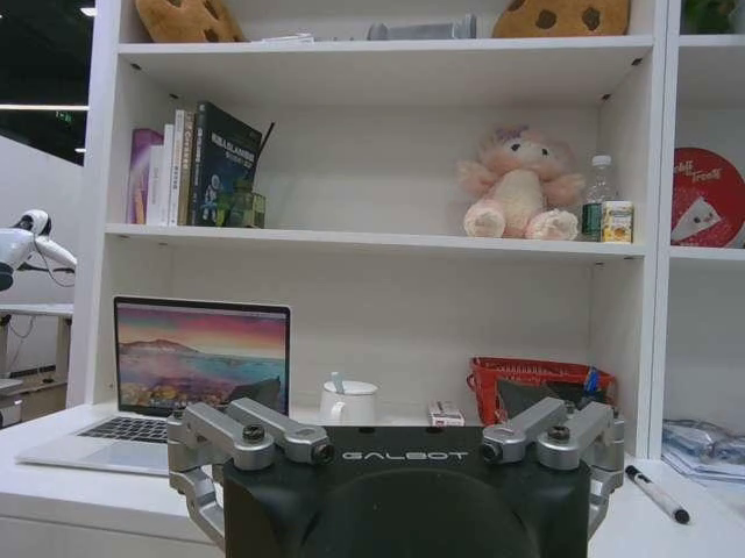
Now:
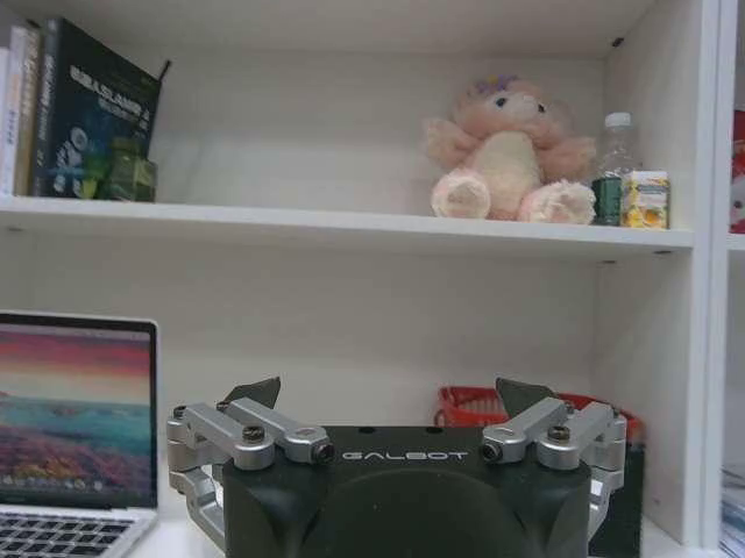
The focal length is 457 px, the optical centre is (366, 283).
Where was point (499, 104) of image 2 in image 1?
[514, 148]
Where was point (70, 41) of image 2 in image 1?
[211, 116]
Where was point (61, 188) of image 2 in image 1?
[206, 217]
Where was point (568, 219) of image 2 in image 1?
[559, 236]
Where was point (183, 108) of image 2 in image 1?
[278, 152]
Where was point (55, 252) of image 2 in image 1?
[187, 259]
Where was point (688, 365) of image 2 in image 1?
[641, 336]
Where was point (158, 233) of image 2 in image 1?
[269, 246]
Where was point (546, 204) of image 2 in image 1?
[543, 225]
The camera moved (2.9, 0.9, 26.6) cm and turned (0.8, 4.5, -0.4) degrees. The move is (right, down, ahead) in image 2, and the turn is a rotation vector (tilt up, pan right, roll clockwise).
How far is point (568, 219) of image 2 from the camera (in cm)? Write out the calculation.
Same point in image 1: (559, 236)
Lens distortion: small
Without the rotation = (559, 236) rotated by (-0.8, -4.5, 0.4) degrees = (518, 245)
Shift in x = 518 - 568 = -50 px
Pixels from centre = 518 - 366 = 152 px
Depth = (focal length * move right - pixels from centre * move ahead) / shift = (457 * 2.9 - 152 * 26.6) / (-50) = (1325.3 - 4043.2) / (-50) = -2717.9 / (-50) = 54.4 cm
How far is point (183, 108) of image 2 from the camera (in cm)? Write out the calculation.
Same point in image 1: (278, 152)
Lens distortion: small
Without the rotation = (278, 152) rotated by (-0.8, -4.5, 0.4) degrees = (241, 156)
Shift in x = 241 - 183 = 58 px
Pixels from centre = 241 - 366 = -125 px
Depth = (focal length * move right - pixels from centre * move ahead) / shift = (457 * 2.9 - (-125) * 26.6) / 58 = (1325.3 - (-3325)) / 58 = 4650.3 / 58 = 80.2 cm
